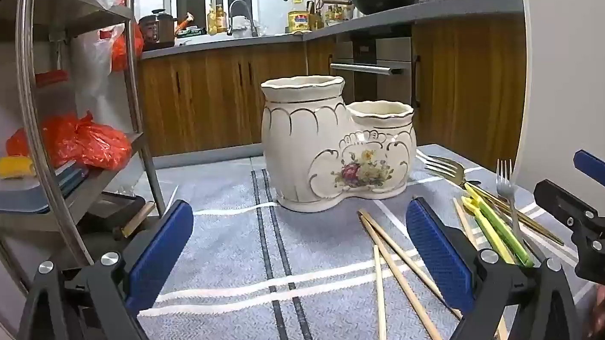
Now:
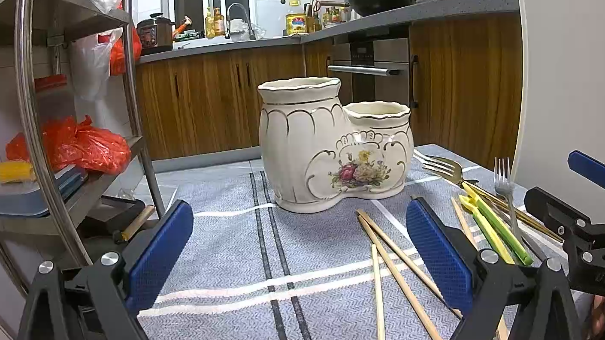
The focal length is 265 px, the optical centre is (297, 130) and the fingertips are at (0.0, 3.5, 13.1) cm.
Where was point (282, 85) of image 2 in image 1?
[285, 83]
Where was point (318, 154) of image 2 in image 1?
[321, 153]
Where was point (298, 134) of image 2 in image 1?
[301, 133]
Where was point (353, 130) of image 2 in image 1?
[356, 129]
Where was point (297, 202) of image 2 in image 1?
[299, 201]
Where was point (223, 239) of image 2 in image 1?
[224, 238]
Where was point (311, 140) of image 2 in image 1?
[314, 139]
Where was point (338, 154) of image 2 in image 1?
[341, 154]
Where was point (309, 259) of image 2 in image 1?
[311, 259]
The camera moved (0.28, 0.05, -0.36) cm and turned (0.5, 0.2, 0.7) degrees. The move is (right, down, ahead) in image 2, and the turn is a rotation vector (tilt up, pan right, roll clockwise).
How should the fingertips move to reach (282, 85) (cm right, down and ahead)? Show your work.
Same point in image 1: (285, 83)
Lens distortion: small
Corrected for the turn = (285, 83) rotated by (-0.5, -0.2, -0.7) degrees = (284, 86)
Disparity in x = 284 - 282 = 2 px, too small to triangulate
Depth by eye ≈ 29.7 cm
Right of the camera = (x - centre x) · depth / focal length = (282 - 297) · 29.7 / 265 = -1.7 cm
Down from the camera = (y - centre y) · depth / focal length = (85 - 130) · 29.7 / 265 = -5.0 cm
From the fingertips = (right, down, depth) - fingertips = (-1.7, -5.0, 29.7) - (0.0, 3.5, 13.1) = (-1.7, -8.5, 16.6) cm
Between the fingers? no
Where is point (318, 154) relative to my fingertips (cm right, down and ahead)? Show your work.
Same point in image 1: (321, 153)
Lens distortion: small
Corrected for the turn = (321, 153) rotated by (-0.5, -0.2, -0.7) degrees = (320, 155)
Disparity in x = 320 - 318 = 2 px, too small to triangulate
Depth by eye ≈ 24.3 cm
Right of the camera = (x - centre x) · depth / focal length = (318 - 297) · 24.3 / 265 = 1.9 cm
Down from the camera = (y - centre y) · depth / focal length = (154 - 130) · 24.3 / 265 = 2.2 cm
From the fingertips = (right, down, depth) - fingertips = (1.9, 2.2, 24.3) - (0.0, 3.5, 13.1) = (1.9, -1.3, 11.2) cm
Between the fingers? no
